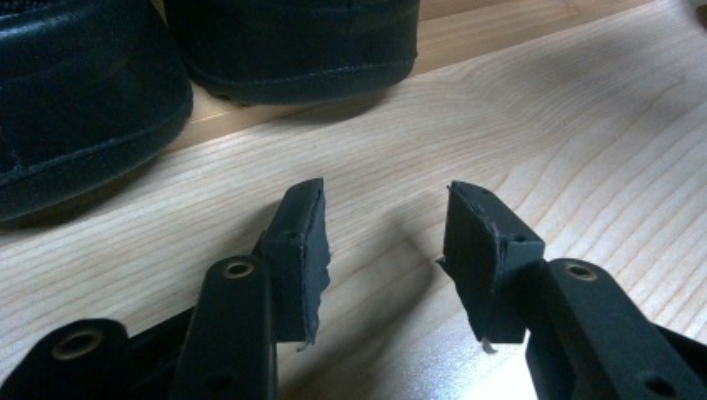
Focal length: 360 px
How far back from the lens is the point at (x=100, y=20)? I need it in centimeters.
7.1
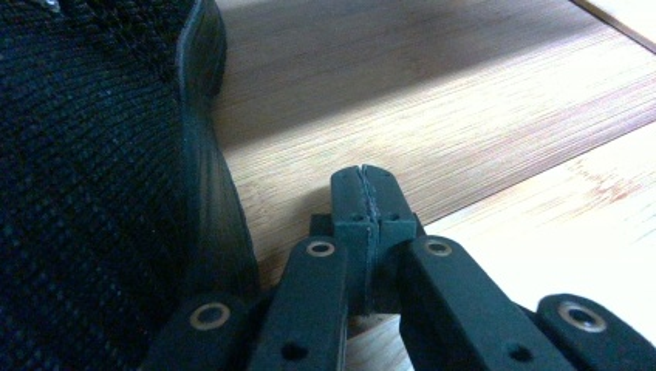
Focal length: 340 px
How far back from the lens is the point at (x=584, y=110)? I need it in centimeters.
14.0
